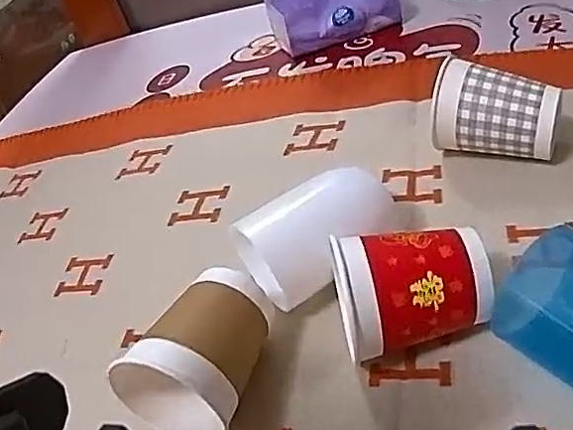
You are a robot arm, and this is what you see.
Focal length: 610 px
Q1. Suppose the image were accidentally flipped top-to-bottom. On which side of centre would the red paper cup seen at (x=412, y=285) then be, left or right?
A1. right

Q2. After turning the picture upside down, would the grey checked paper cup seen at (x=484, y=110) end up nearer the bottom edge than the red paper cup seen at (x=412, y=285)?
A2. yes

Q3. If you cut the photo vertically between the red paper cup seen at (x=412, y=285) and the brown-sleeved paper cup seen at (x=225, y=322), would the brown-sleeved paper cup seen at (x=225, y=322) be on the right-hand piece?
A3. no

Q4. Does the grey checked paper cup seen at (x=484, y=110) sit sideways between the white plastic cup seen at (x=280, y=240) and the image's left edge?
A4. no

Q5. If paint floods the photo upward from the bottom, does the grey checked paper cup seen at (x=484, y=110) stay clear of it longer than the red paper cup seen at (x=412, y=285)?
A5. yes

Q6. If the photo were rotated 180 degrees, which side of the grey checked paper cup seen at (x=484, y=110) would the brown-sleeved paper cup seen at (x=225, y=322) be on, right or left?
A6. right

